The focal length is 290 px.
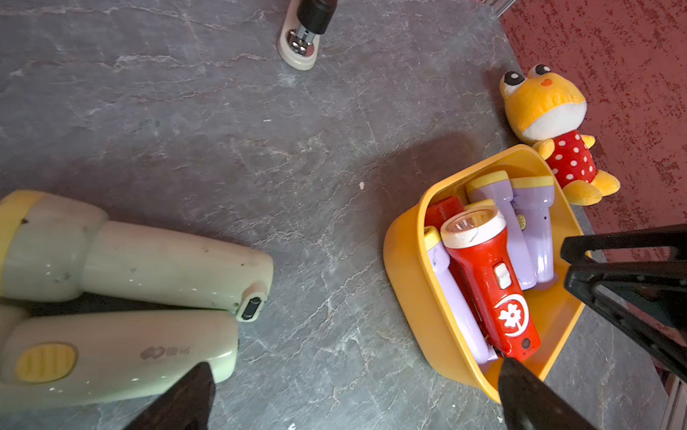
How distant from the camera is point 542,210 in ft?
1.01

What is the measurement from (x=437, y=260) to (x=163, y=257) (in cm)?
18.2

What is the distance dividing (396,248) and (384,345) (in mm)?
75

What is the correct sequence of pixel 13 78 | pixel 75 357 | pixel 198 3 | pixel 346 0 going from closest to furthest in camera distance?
pixel 75 357 < pixel 13 78 < pixel 198 3 < pixel 346 0

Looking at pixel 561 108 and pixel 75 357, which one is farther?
pixel 561 108

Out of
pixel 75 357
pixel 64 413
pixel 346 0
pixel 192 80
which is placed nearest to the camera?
pixel 75 357

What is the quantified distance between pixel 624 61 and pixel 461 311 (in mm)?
533

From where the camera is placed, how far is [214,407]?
174mm

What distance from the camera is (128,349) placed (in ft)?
0.44

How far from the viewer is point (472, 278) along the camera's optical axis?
22.1cm

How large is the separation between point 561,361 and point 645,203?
1.105 feet

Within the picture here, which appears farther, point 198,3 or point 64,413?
point 198,3

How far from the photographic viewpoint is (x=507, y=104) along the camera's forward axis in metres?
0.42

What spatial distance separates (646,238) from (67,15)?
0.41 meters

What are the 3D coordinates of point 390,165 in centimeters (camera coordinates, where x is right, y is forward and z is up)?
(4.9, 29.6, 4.8)

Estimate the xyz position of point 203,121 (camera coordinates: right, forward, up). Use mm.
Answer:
(-103, 218, 65)

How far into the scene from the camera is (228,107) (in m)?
0.23

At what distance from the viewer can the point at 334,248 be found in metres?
0.24

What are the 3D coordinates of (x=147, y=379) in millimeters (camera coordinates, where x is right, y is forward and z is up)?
(-88, 135, -69)

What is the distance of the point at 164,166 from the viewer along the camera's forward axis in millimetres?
198

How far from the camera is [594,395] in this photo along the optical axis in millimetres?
354

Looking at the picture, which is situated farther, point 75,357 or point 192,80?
point 192,80

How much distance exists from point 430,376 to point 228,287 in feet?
0.61
